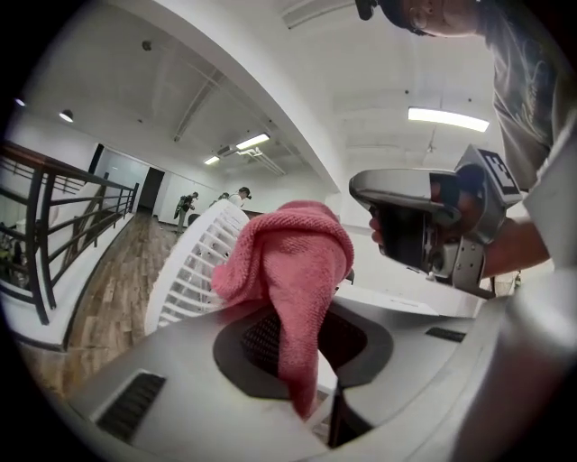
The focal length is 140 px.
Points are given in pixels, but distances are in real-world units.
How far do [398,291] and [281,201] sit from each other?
3.563 meters

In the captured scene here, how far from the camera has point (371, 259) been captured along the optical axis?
250.4 centimetres

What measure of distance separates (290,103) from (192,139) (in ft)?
15.627

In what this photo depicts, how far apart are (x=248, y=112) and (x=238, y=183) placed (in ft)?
10.639

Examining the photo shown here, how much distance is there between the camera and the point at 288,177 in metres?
3.851

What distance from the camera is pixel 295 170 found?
12.390ft

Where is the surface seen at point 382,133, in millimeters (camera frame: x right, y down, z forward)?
(1600, -1769, 2068)

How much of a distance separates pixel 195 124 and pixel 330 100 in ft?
12.651

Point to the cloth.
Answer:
(293,253)

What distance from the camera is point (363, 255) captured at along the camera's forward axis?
8.520 feet

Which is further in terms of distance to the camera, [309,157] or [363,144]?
[363,144]

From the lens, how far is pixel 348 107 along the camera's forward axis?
1.772 m

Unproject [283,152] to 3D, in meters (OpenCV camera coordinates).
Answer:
(-0.437, -1.988, 3.423)

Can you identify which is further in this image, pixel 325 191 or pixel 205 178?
pixel 205 178

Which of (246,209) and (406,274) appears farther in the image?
(246,209)

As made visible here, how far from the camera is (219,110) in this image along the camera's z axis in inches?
92.22

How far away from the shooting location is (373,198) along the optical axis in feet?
0.372

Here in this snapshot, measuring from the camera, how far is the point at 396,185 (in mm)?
97
